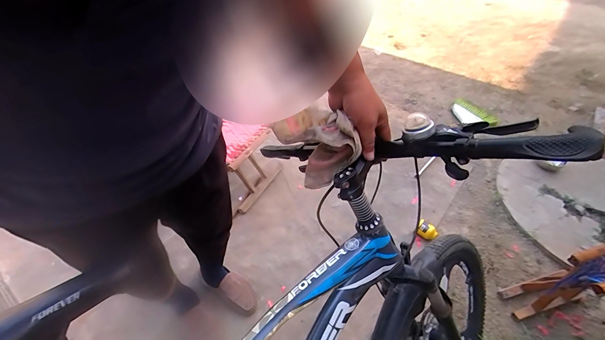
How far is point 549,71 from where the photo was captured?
6.782 ft

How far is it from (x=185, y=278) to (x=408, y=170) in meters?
1.07

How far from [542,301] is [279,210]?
3.211ft

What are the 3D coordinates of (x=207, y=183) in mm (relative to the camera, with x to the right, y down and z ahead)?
(-193, 28, 606)

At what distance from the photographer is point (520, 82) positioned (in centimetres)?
199.2

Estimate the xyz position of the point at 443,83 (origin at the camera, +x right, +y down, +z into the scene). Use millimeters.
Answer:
(923, -568, 1953)

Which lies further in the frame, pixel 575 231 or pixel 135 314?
pixel 575 231

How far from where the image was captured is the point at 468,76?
2.18 meters

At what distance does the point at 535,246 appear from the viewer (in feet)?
3.85

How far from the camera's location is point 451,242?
0.74 meters

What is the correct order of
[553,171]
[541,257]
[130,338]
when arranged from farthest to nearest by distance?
[553,171]
[541,257]
[130,338]

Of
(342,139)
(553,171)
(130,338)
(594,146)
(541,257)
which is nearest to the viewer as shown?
(594,146)

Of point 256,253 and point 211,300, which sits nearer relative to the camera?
point 211,300

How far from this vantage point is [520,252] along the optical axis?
3.850 feet

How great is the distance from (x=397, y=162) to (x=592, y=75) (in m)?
1.46

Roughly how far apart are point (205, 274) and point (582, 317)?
1.28 m

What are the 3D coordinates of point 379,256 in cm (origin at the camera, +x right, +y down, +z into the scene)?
(13.8, 15.5, 53.4)

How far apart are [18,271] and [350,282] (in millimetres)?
1242

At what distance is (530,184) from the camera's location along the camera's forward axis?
131.7 cm

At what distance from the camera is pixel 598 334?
95.4 cm

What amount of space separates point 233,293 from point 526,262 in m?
1.10

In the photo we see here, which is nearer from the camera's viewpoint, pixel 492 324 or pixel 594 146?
pixel 594 146

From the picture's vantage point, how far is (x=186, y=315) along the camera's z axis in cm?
100.0
